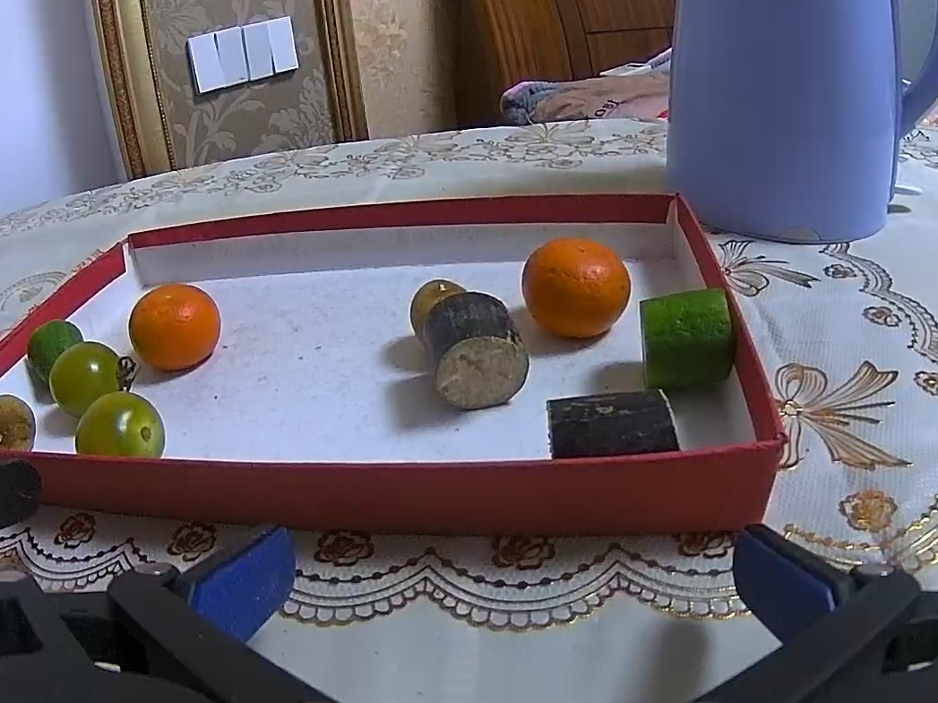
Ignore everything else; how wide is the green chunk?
approximately 3.2 centimeters

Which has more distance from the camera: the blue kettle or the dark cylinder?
the blue kettle

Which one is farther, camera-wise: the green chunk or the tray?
the green chunk

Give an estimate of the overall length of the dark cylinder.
approximately 3.3 centimeters

